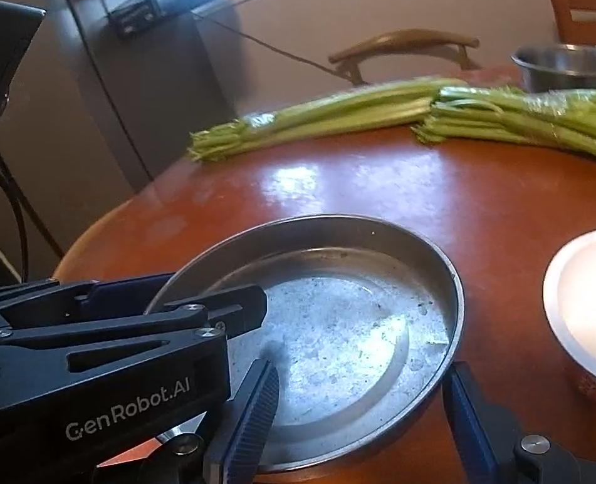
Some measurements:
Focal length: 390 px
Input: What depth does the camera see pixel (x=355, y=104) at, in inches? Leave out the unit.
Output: 18.9
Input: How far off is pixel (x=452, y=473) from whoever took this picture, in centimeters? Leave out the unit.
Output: 15.7
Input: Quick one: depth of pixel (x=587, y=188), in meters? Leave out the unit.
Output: 0.274
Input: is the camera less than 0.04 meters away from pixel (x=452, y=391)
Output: nope
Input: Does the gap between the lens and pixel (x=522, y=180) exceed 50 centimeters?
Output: nope
